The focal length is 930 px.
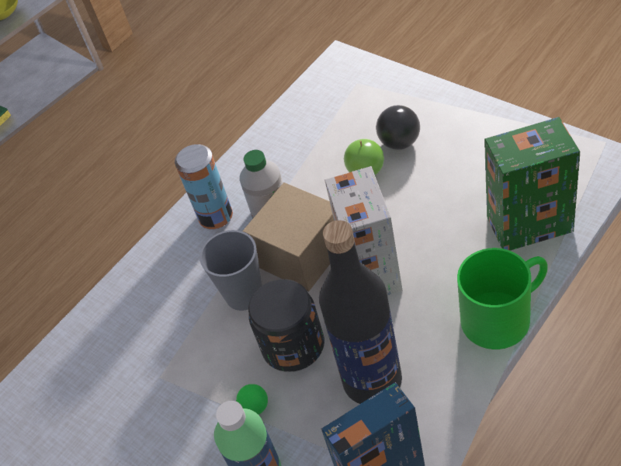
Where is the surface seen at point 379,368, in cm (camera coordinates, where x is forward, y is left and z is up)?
(108.6, -8.0, -15.9)

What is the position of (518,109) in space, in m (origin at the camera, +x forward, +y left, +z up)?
(1.421, -0.318, 0.190)

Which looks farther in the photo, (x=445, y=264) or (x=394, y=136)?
(x=394, y=136)

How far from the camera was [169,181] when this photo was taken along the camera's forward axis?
233.6 centimetres

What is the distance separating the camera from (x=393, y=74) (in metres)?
1.516

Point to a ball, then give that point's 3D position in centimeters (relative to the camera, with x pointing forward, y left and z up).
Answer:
[397,127], at (135.9, -12.8, 15.4)

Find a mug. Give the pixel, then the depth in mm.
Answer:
[497, 287], 1209 mm

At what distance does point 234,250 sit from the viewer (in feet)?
4.137

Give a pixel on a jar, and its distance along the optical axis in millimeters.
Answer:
(286, 325), 1125 millimeters

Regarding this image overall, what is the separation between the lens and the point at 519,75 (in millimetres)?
2359

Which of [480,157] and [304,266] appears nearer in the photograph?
[304,266]

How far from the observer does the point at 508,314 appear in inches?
43.72

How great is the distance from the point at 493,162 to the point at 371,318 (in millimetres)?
292

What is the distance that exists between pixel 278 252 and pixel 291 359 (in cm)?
15.1

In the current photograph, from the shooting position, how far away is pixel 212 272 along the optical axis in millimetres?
1198

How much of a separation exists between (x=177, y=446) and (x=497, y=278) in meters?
0.458

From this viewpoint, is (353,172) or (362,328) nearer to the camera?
(362,328)

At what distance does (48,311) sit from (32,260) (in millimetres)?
171

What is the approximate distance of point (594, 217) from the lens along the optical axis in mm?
1270

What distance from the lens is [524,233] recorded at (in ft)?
4.056

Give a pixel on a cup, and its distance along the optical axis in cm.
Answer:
[229,260], 127.2 cm
